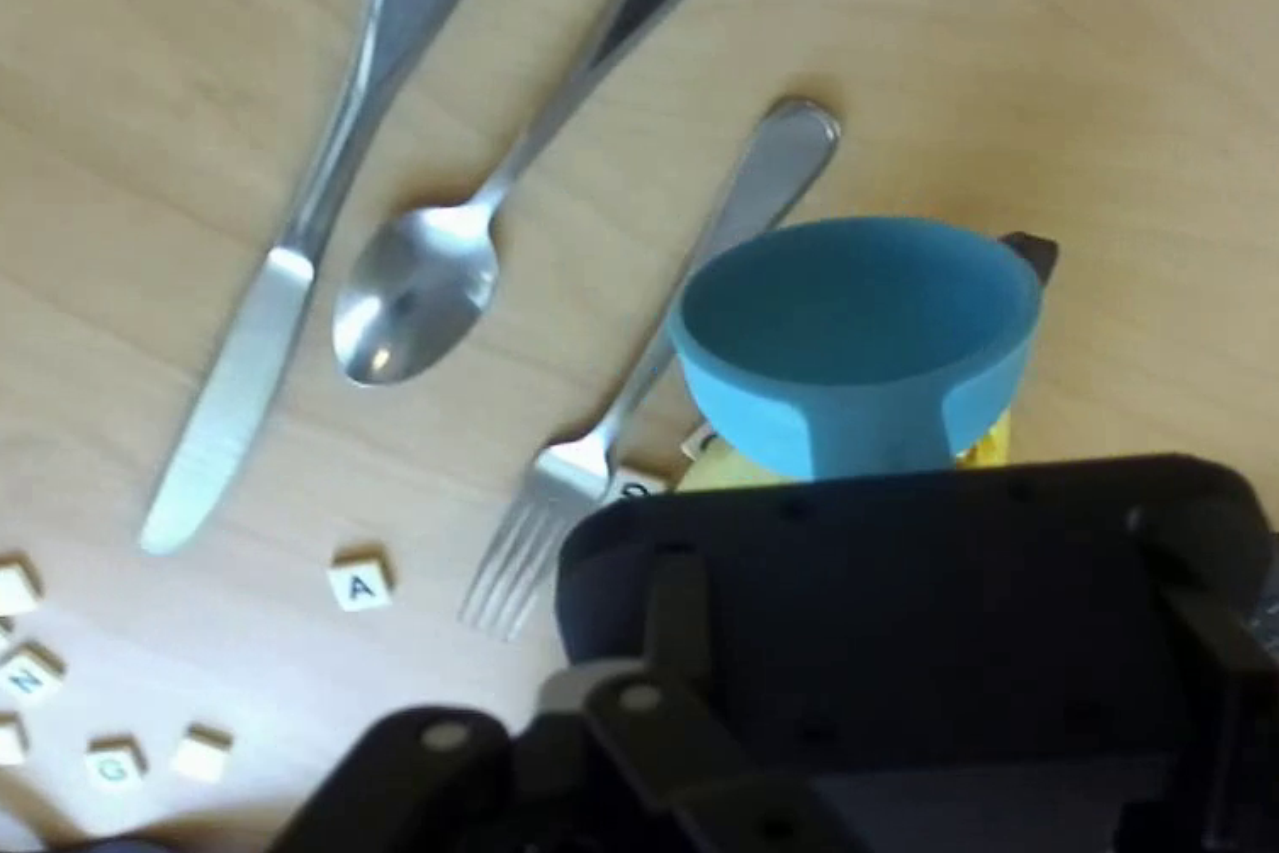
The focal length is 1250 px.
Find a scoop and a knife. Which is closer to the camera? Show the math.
Scoop: at (856, 308), depth: about 22.6 cm
Knife: at (279, 291), depth: about 40.2 cm
Compare the depths: 22.6 < 40.2
Closer: scoop
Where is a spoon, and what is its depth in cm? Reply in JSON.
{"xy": [423, 286], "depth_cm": 39.4}
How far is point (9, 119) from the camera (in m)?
0.376
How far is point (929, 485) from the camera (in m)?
0.170
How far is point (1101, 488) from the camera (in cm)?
16.7
